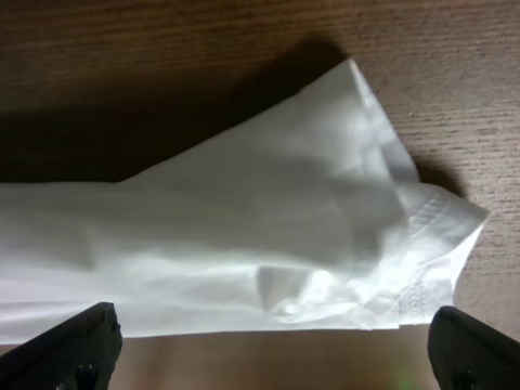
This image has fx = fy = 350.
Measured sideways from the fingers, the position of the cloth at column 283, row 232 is 3 mm to the right.
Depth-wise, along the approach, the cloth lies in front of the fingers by 42 mm.
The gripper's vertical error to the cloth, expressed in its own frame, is 3 mm up.
